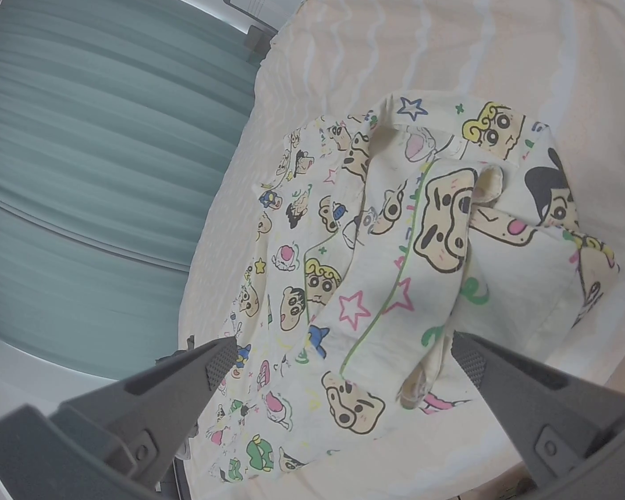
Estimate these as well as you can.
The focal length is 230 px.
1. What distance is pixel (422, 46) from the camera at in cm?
16.9 cm
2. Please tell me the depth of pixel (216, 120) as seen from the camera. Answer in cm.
134.6 cm
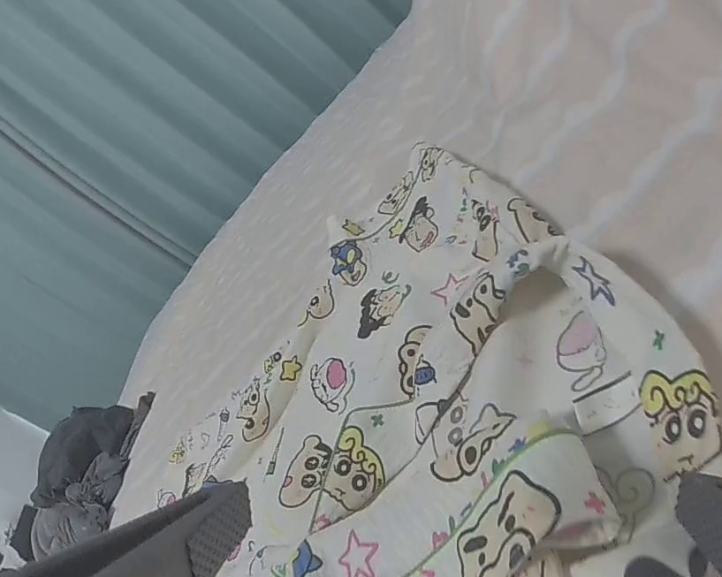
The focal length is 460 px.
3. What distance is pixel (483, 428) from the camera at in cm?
19.2 cm
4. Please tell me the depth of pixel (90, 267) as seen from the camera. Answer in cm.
189.3 cm
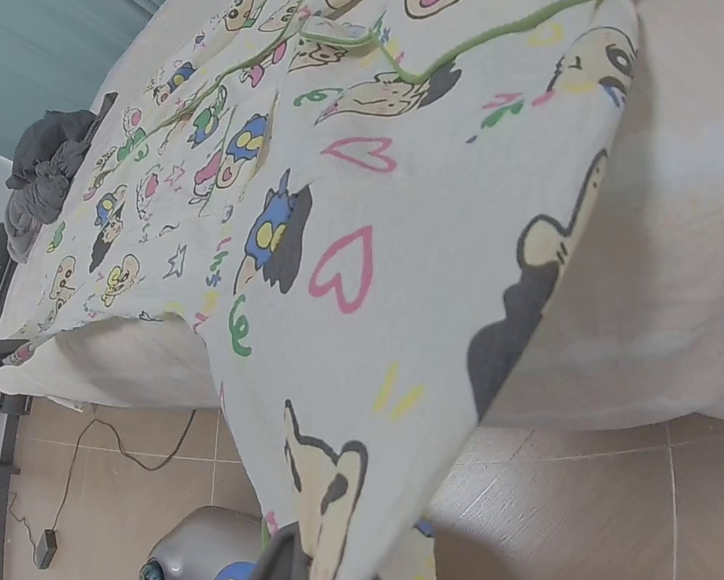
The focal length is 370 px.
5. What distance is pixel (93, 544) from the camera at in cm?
85.4 cm
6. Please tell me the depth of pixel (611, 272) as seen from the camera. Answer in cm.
11.9 cm
